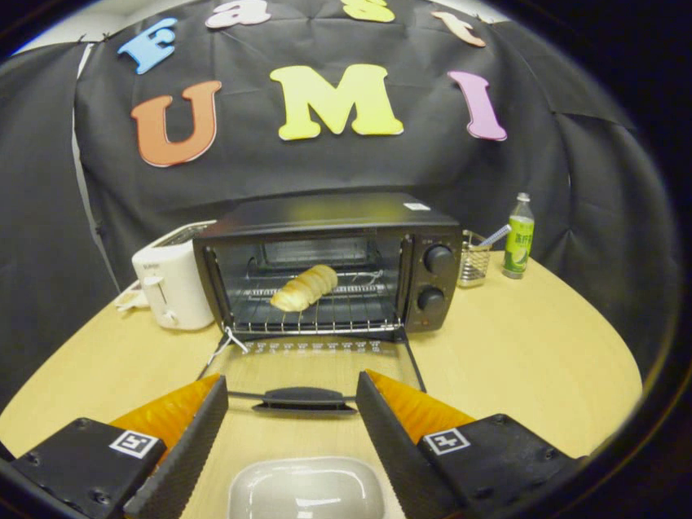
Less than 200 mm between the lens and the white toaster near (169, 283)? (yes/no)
No.
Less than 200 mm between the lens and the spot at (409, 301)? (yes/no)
No.
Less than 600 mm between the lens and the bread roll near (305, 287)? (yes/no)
Yes.
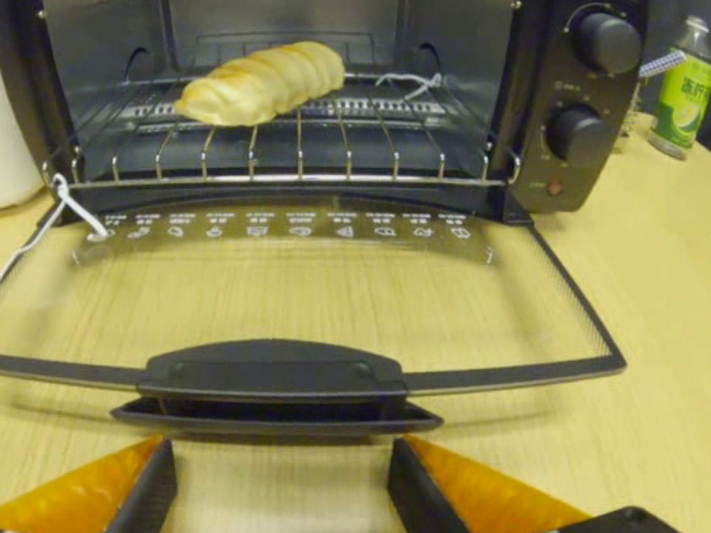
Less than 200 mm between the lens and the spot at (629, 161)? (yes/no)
No.
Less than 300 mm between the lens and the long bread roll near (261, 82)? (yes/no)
Yes.
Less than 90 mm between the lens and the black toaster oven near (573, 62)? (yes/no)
No.
